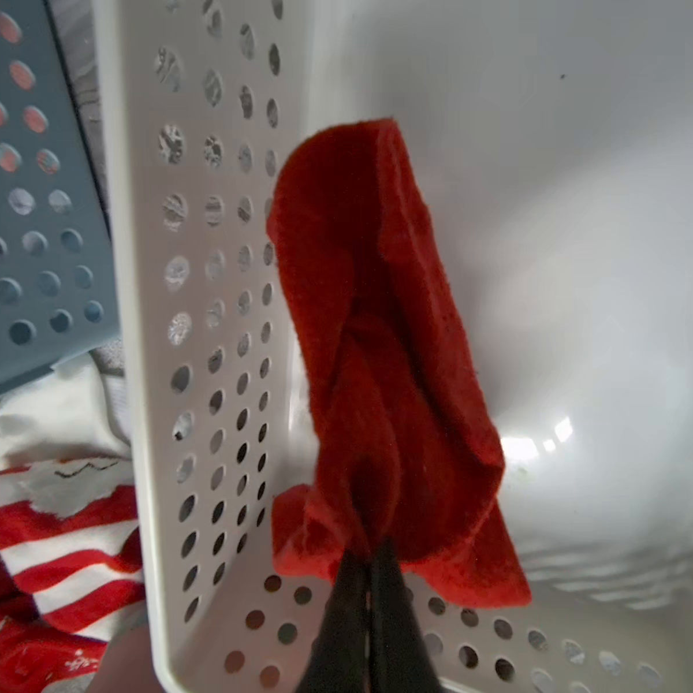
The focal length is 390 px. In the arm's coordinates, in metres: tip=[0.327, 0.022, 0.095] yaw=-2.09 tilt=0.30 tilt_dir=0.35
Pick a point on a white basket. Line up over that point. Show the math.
White basket: pixel (208, 181)
Where the gripper would land: (418, 410)
Offset right in the picture ≈ -0.054 m
Offset up in the picture ≈ 0.084 m
Picture right, in the arm's axes = (cos(yaw), sin(yaw)) = (cos(-2.09), sin(-2.09)) = (-0.496, -0.868)
Picture up, in the arm's axes = (-sin(yaw), cos(yaw)) = (0.868, -0.496)
Move = offset right × picture right + offset up × picture up = -0.054 × (-0.496, -0.868) + 0.084 × (0.868, -0.496) = (0.100, 0.005) m
Target = tip + move = (0.327, 0.022) + (0.100, 0.005) = (0.427, 0.027) m
Length of the move = √(0.100² + 0.005²) = 0.100 m
Lined up before moving (within 0.02 m)? 0.100 ≥ 0.02, so no
